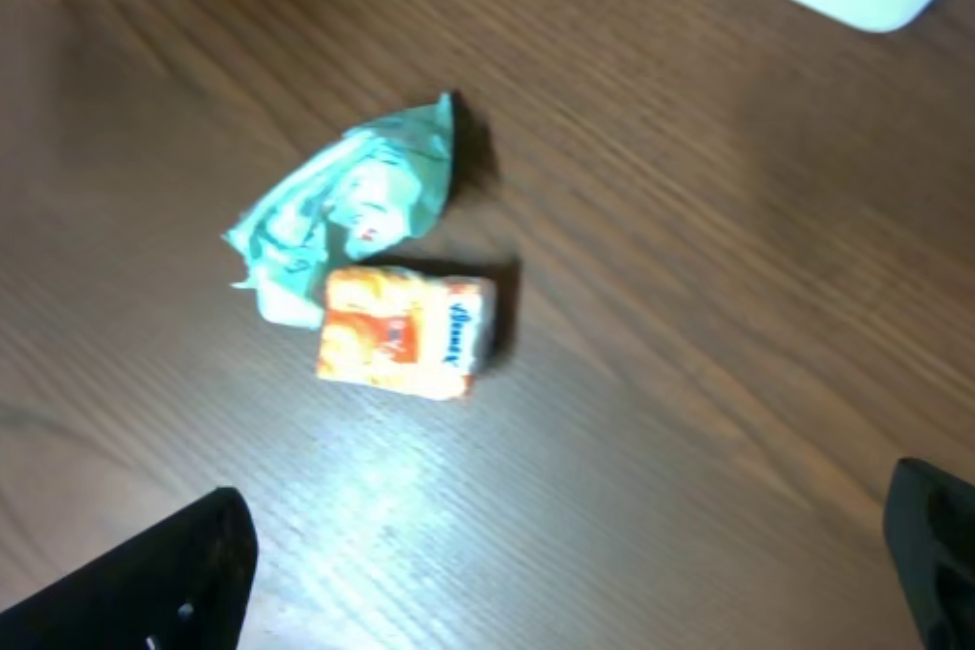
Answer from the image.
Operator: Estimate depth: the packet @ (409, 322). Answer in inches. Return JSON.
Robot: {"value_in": 11}
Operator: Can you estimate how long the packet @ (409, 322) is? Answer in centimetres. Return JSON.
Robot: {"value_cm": 7}
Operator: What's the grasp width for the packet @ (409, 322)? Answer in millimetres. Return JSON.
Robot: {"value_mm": 52}
